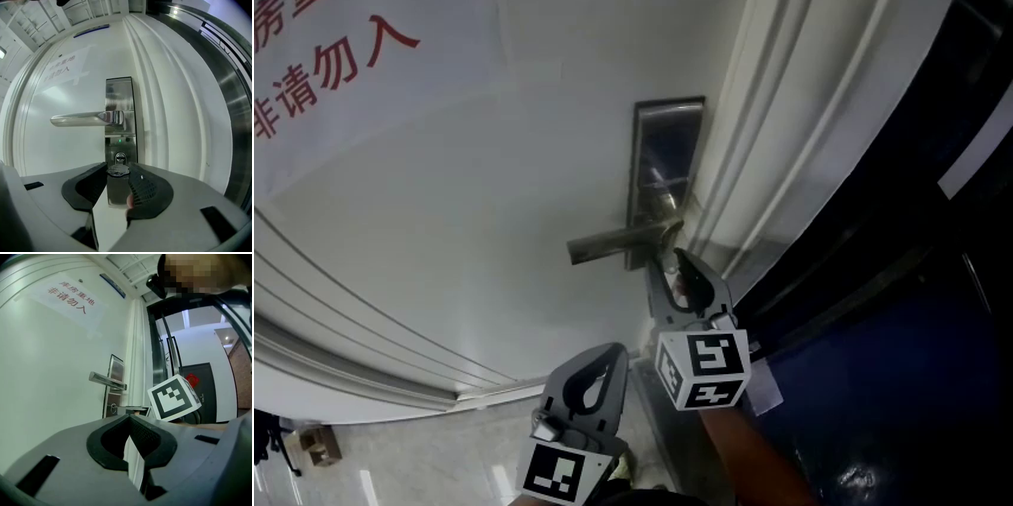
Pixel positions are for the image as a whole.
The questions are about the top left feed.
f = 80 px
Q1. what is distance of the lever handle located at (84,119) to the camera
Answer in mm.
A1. I'd say 106 mm.

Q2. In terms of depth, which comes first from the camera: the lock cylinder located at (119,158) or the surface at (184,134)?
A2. The surface at (184,134) is in front.

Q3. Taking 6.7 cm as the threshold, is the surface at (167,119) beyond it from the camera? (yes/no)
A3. Yes

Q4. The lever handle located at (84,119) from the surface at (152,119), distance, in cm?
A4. Somewhere around 11.5 cm.

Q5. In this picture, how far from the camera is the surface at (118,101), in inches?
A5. Maybe 6.5 in.

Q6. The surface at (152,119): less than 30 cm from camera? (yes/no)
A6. Yes

